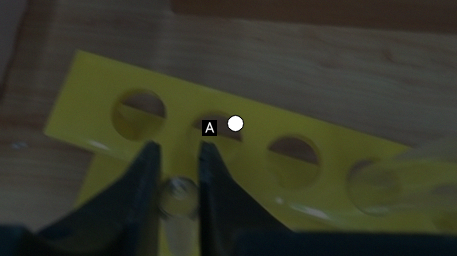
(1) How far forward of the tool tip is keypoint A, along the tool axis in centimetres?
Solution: 2.4
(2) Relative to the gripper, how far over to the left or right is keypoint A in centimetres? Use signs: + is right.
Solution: 2.0
